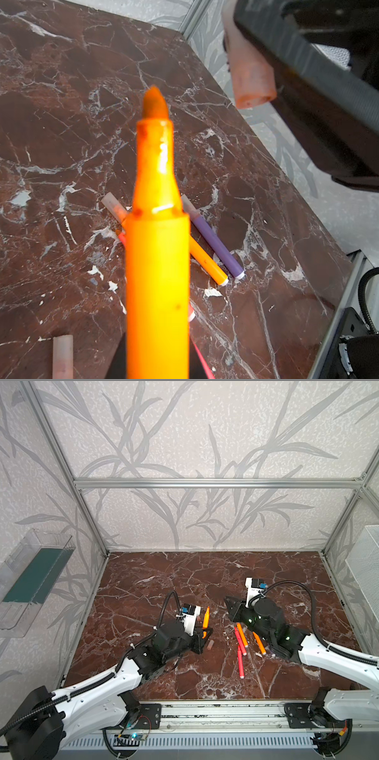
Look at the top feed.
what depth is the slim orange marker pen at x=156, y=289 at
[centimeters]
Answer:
5.4 centimeters
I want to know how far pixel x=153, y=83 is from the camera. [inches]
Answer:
20.0 inches
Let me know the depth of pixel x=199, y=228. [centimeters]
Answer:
36.1 centimeters
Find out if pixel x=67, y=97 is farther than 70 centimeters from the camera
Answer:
no
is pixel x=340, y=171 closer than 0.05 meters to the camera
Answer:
no
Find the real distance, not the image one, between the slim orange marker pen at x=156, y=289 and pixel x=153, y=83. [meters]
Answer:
0.508 meters
